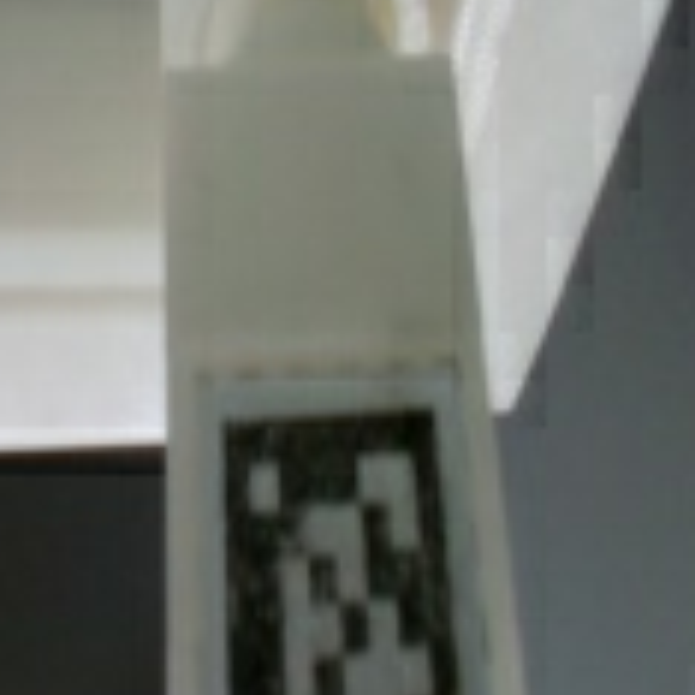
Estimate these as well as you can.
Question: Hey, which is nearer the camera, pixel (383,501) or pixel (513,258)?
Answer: Pixel (383,501)

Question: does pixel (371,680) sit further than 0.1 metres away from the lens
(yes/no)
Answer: No

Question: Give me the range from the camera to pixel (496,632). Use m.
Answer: ~0.082 metres

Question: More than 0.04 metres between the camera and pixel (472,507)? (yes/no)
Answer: Yes

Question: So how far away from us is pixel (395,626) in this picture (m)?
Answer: ~0.081 metres

